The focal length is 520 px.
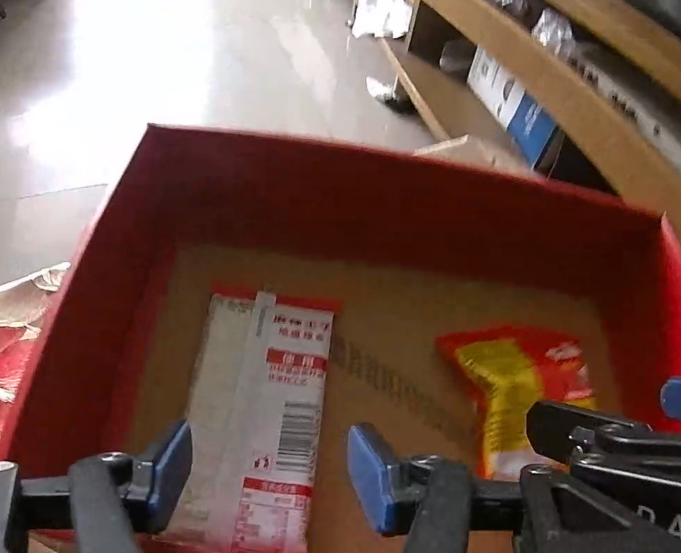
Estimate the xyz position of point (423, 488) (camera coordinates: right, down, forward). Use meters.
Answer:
(0.018, 0.044, 0.101)

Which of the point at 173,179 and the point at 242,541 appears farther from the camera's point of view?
the point at 173,179

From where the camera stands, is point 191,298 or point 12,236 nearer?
point 191,298

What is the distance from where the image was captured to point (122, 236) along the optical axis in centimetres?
20.0

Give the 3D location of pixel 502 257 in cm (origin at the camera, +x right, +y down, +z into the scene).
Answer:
(8.7, -1.1, 26.8)

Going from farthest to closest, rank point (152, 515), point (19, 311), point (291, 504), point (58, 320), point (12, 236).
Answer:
point (12, 236) → point (19, 311) → point (291, 504) → point (58, 320) → point (152, 515)

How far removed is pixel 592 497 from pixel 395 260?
194mm

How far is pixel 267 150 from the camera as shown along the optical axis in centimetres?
22.7

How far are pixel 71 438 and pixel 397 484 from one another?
0.396 ft

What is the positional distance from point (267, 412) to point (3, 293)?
150 millimetres

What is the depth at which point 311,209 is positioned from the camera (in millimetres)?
249

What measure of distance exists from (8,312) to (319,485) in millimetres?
170

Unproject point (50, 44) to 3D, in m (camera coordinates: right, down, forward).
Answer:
(-0.644, -0.555, 0.970)

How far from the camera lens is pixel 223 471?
182mm

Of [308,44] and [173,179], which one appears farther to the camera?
[308,44]

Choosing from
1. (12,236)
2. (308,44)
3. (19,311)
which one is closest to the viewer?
(19,311)

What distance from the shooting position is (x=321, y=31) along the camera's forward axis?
1153 millimetres

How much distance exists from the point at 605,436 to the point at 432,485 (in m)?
0.064

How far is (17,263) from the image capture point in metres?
0.560

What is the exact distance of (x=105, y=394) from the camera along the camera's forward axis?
18.9 cm

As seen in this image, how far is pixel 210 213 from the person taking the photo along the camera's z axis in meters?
0.249

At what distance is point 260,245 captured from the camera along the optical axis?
264 millimetres

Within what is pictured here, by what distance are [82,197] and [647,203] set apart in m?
0.680
